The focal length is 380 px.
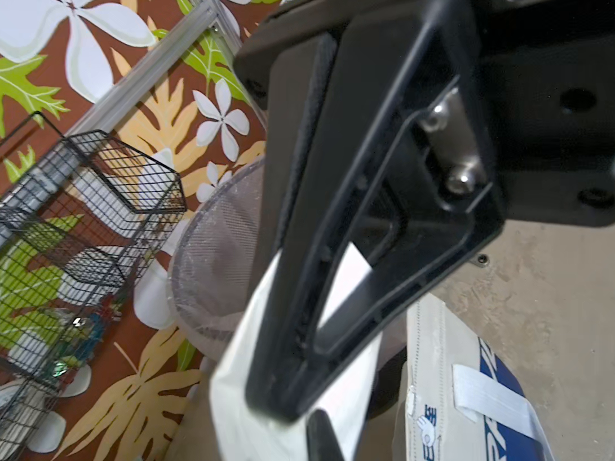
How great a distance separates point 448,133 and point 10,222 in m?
0.484

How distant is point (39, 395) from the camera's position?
1.087ft

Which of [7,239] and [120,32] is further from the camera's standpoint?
[120,32]

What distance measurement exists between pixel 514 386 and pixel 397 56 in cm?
33.5

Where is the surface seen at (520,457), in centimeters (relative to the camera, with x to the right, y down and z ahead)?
(15.8, 15.7, 28.6)

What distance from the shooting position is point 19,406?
31.3 cm

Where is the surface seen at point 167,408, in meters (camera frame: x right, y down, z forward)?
(-0.230, 0.273, 0.631)

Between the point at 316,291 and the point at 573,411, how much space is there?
0.465 m

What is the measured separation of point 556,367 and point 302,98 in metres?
0.487

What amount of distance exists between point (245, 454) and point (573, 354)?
0.495m

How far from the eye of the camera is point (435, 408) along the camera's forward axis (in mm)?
231

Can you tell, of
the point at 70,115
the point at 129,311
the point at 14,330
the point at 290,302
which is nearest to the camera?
the point at 290,302

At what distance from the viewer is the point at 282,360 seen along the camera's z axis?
0.243 feet

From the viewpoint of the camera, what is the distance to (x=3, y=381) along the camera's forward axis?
0.440m

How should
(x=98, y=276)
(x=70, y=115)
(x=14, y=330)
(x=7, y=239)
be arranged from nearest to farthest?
(x=7, y=239), (x=14, y=330), (x=70, y=115), (x=98, y=276)

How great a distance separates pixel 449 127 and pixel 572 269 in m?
0.521

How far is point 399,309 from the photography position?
3.76 inches

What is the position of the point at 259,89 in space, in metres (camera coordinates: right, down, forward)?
(-0.016, -0.043, 0.121)

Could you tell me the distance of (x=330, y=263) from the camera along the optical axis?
3.03 inches

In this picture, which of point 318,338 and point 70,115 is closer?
point 318,338

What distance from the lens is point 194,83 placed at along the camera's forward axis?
0.671 meters

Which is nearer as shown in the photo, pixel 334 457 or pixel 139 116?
pixel 334 457

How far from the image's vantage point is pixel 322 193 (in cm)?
7.5
